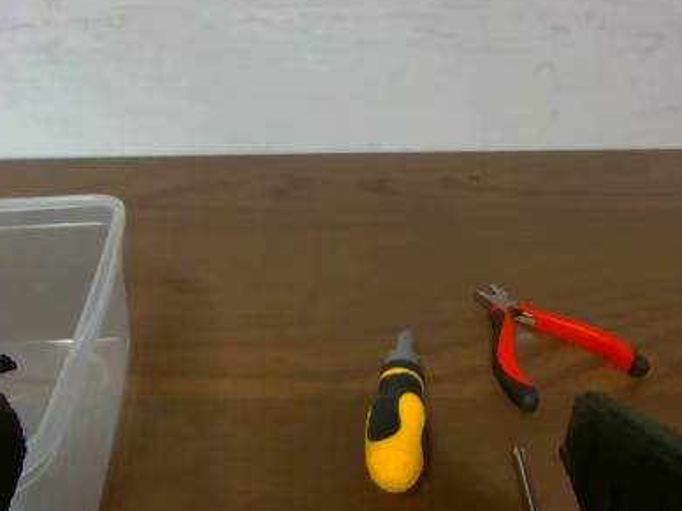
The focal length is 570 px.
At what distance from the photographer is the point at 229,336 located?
1.199 ft

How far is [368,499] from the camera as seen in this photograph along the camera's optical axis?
27.4cm

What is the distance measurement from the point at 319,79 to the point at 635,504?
20.72 inches

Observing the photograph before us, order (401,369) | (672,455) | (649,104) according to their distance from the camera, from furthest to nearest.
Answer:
(649,104) > (401,369) > (672,455)

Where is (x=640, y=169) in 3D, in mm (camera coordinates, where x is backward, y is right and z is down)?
(-601, 302, -88)

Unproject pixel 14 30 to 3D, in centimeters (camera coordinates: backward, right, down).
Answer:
(-50.2, -30.8, -21.3)

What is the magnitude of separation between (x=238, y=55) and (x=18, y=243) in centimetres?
32.0

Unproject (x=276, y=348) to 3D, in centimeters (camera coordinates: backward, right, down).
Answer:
(-35.8, -4.1, 5.8)

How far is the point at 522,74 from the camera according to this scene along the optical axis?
0.583 m

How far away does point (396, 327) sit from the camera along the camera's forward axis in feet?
1.245

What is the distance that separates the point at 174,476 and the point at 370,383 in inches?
4.71

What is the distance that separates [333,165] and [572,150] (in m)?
0.264

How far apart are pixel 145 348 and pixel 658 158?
21.81 inches

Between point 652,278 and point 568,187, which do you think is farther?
point 568,187

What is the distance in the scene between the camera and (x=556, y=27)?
560 mm

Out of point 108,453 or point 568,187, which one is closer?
point 108,453

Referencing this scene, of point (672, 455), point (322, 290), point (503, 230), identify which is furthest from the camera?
point (503, 230)

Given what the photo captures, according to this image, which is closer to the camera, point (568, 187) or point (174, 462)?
point (174, 462)

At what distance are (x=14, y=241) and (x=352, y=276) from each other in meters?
0.228

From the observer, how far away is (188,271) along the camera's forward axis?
0.424 m

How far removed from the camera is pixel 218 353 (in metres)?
0.351

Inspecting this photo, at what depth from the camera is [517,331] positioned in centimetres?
38.0

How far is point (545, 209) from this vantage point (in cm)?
52.3
